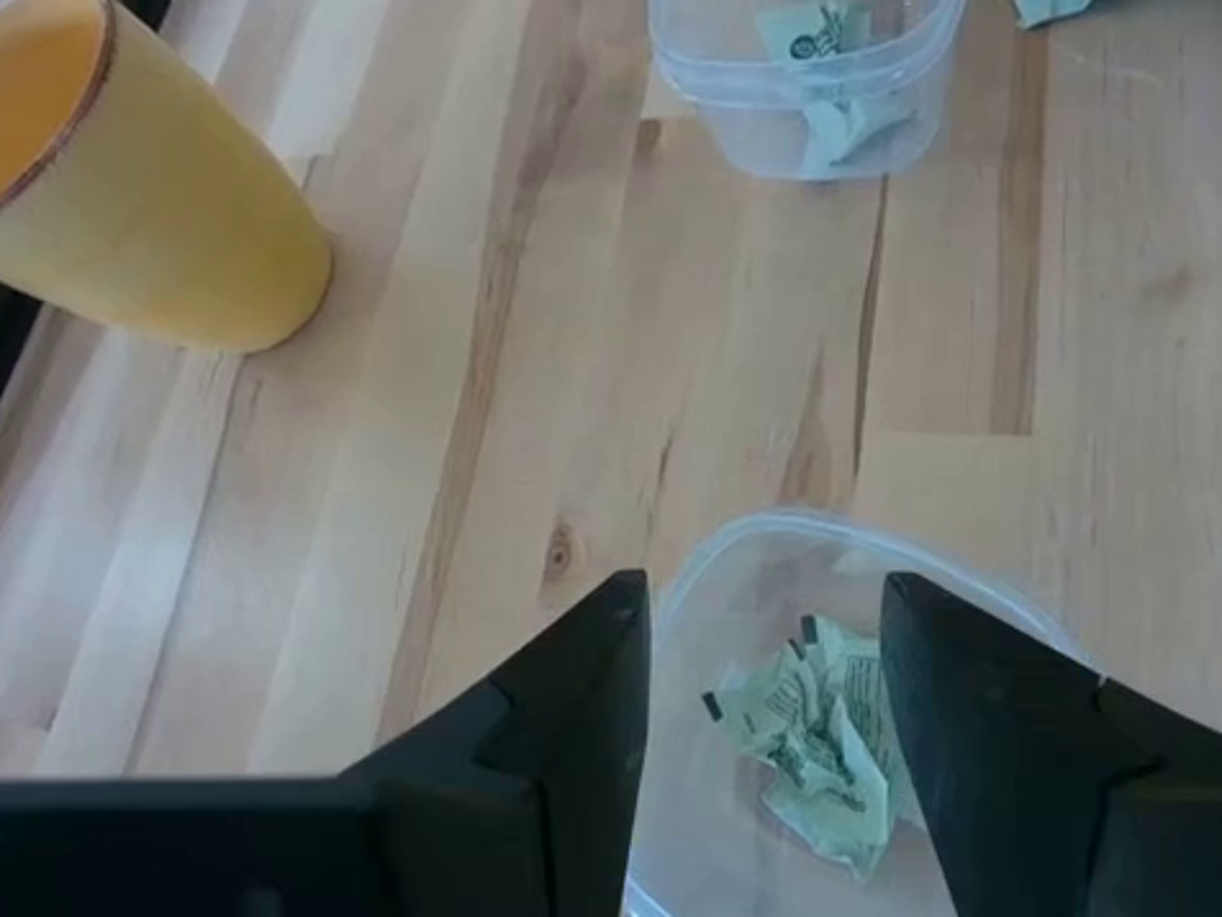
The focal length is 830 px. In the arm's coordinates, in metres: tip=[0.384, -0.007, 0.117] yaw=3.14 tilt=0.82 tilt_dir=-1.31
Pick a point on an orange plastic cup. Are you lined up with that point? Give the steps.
Orange plastic cup: at (73, 170)
Spot straight below the gripper: (848, 711)
Gap right in the picture: about -0.179 m
Gap up in the picture: about 0.131 m
Picture right, in the arm's axes = (cos(yaw), sin(yaw)) = (cos(3.14), sin(3.14)) = (-1.000, 0.002)
Picture up, in the arm's axes = (-sin(yaw), cos(yaw)) = (-0.002, -1.000)
Move = gap right * picture right + gap up * picture up = -0.179 * (-1.000, 0.002) + 0.131 * (-0.002, -1.000) = (0.179, -0.131) m
New position = tip + move = (0.384, -0.007) + (0.179, -0.131) = (0.563, -0.138) m
Distance to move = sqrt(0.179^2 + (-0.131)^2) = 0.222 m
Lined up (within 0.02 m)? 0.222 >= 0.02, so no
